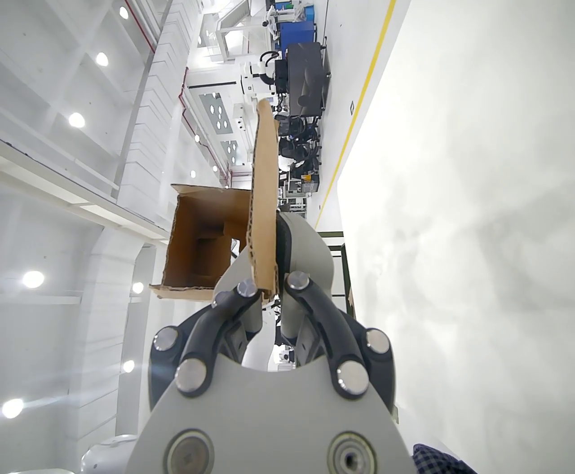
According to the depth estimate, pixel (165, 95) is 4.69m from the camera.
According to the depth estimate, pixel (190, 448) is 0.04m from the camera.
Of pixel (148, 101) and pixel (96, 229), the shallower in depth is pixel (96, 229).
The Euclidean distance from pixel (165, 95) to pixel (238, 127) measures 2.12m.
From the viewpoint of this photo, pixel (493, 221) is 0.19m away.
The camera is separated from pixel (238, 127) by 6.33m.
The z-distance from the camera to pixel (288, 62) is 2.73m.
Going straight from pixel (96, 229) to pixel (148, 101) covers 2.77m.
